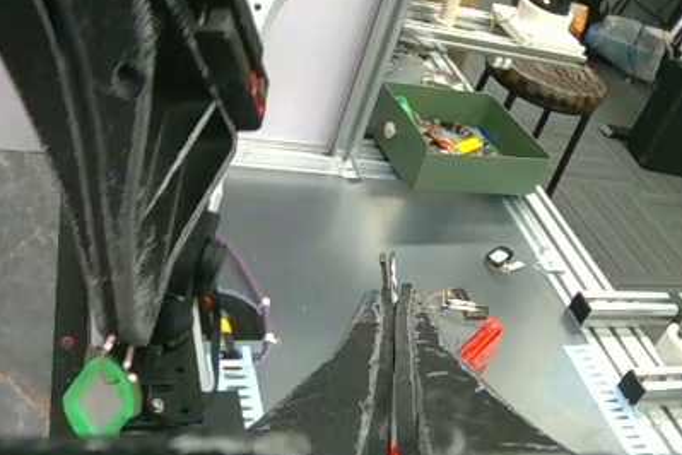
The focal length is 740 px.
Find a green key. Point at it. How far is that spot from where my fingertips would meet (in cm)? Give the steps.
Where the fingertips would meet: at (396, 301), depth ≈ 14.9 cm
Green key: at (98, 402), depth ≈ 22.9 cm
Ahead = object depth - fingertip depth = 22.9 - 14.9 = 8.0 cm
Right of the fingertips ≈ -9.4 cm
Down from the fingertips ≈ 4.2 cm
Distance = sqrt(ahead^2 + right^2 + down^2) = sqrt(8.0^2 + (-9.4)^2 + 4.2^2) = 13.0 cm
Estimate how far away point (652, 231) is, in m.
2.75
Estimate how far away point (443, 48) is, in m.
1.35
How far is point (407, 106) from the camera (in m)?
1.02
